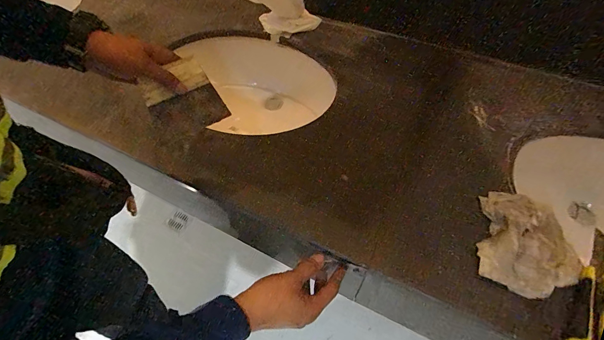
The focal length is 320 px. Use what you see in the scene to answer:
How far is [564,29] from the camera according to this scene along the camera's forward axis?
0.590 meters

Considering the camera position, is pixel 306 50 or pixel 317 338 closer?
pixel 306 50

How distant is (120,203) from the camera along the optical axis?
43.8 cm

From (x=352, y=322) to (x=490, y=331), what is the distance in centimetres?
67.0

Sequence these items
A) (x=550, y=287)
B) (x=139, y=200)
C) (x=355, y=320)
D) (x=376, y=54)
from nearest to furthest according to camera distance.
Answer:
(x=550, y=287), (x=376, y=54), (x=355, y=320), (x=139, y=200)

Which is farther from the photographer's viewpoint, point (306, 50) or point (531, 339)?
point (306, 50)

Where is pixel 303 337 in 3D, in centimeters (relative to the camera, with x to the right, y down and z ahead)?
(0.4, 56.9, 109.5)

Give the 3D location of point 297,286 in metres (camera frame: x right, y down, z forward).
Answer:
(-0.006, 0.146, 0.403)

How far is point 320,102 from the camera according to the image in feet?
2.894

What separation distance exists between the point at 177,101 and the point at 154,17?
0.826m

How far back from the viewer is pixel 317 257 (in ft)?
1.448

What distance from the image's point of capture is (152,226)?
138.4 cm

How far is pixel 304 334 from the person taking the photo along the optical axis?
1.097m

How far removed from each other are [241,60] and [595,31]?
30.79 inches

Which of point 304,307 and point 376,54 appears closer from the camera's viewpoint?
point 304,307

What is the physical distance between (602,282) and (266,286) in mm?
429

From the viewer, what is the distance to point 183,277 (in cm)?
133.7

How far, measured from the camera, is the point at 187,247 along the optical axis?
1373 mm

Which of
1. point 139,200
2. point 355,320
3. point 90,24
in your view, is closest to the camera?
point 90,24

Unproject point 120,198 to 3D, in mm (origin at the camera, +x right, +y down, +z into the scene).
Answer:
(-251, 39, 435)

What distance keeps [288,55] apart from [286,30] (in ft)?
0.218

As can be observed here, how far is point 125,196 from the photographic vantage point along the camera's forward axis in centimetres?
44.0

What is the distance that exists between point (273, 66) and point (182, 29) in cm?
44.7
